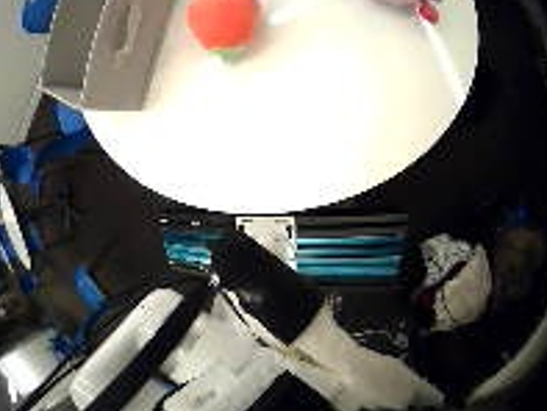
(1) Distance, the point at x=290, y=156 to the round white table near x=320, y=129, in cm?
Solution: 6.7cm
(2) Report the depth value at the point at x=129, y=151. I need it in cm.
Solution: 40.7cm
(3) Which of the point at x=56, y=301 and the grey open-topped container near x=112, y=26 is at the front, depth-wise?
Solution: the grey open-topped container near x=112, y=26
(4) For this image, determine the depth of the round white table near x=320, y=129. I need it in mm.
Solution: 329mm
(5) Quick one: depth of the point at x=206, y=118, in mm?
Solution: 353mm
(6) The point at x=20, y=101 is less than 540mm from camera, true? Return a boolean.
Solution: false
